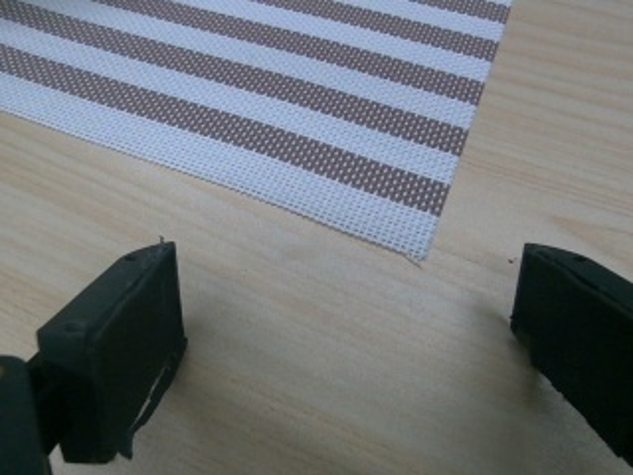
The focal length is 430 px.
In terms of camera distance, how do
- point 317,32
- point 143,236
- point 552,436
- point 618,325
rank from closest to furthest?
1. point 618,325
2. point 552,436
3. point 143,236
4. point 317,32

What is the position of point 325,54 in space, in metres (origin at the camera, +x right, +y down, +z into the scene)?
(0.003, -0.064, 0.150)

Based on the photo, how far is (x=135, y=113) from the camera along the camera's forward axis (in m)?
0.14

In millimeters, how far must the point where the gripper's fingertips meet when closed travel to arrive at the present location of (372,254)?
8

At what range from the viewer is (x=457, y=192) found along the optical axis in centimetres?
12.2

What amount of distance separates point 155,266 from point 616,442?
8.0 centimetres

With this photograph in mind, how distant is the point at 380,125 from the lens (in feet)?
0.44

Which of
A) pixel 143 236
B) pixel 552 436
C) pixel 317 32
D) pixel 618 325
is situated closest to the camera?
pixel 618 325

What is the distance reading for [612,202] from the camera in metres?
0.12

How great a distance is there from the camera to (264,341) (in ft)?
0.33

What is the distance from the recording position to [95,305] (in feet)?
0.21

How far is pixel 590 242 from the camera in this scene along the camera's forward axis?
11.5cm

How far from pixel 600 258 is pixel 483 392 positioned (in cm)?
4.9

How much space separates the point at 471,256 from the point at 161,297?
0.254 ft

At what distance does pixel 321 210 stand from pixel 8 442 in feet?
0.28

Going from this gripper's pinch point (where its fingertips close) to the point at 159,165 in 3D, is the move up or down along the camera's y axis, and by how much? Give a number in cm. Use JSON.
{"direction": "up", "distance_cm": 2.8}

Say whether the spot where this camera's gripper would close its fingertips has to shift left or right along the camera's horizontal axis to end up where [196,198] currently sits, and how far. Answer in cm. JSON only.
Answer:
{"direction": "left", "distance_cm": 4.0}

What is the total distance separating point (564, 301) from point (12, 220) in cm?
13.6

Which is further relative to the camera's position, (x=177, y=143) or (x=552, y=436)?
(x=177, y=143)

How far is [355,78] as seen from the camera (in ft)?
0.47

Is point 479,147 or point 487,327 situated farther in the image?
point 479,147

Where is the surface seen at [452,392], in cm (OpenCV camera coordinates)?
(3.0, 3.5, 9.6)

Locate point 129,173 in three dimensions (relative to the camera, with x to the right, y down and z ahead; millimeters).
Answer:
(-55, -19, 125)

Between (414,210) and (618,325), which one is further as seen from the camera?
(414,210)

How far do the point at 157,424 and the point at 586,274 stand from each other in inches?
3.53

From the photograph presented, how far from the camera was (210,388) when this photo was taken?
9.7 centimetres

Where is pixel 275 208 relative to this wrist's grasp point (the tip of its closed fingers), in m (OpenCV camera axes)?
(-0.018, -0.014, 0.007)
